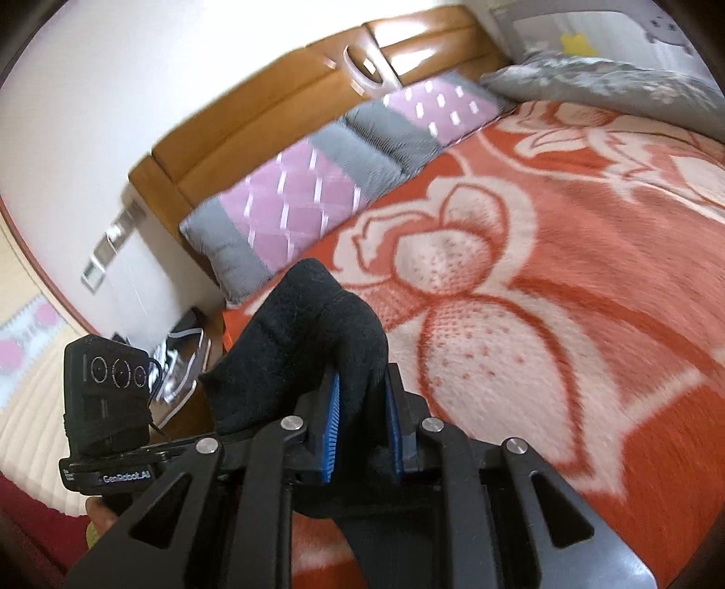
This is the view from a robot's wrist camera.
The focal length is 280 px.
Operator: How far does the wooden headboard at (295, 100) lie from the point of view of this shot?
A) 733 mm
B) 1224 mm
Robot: A
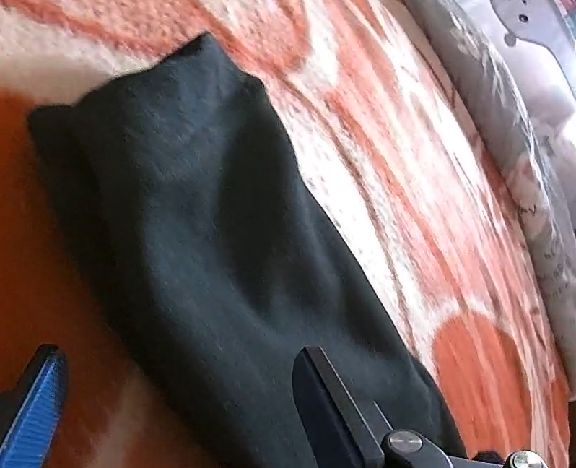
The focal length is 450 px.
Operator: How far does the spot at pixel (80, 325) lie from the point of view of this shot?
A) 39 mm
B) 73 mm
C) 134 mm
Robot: C
